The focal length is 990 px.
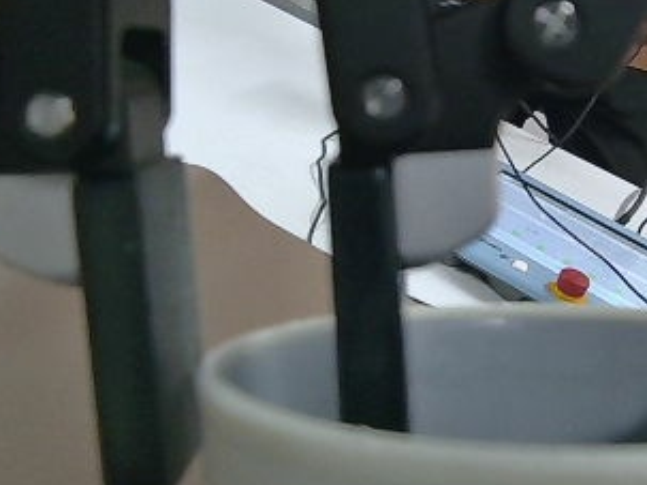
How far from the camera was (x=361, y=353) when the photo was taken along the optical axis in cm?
12.0

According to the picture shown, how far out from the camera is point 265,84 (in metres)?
1.167

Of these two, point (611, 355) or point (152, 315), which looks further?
point (611, 355)

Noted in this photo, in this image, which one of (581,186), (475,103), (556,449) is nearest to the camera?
(556,449)

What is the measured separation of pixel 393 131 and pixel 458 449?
0.036 meters

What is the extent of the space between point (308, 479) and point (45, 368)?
1.401 ft

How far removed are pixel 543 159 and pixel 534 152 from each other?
2.1 cm

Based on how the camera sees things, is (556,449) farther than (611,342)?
No

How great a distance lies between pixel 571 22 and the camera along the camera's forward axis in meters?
0.100

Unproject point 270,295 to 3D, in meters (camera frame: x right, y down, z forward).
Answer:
(-0.032, 0.032, 0.607)

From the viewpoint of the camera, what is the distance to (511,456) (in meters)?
0.088

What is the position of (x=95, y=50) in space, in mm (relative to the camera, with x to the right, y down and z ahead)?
(-25, -21, 112)

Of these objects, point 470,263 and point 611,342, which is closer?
point 611,342

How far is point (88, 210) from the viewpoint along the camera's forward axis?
11.9 centimetres

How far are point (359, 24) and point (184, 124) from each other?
921 mm

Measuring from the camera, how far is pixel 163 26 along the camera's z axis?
122 mm

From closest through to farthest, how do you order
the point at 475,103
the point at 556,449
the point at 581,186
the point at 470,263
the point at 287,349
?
the point at 556,449, the point at 475,103, the point at 287,349, the point at 470,263, the point at 581,186

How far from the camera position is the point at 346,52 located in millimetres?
106

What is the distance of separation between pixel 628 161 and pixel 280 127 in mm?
620

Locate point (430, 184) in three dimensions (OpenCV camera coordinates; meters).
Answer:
(0.012, -0.007, 0.111)

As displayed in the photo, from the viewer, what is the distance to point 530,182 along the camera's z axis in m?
1.065

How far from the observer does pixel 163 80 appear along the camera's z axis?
123 mm

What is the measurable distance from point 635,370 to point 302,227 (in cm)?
75.6
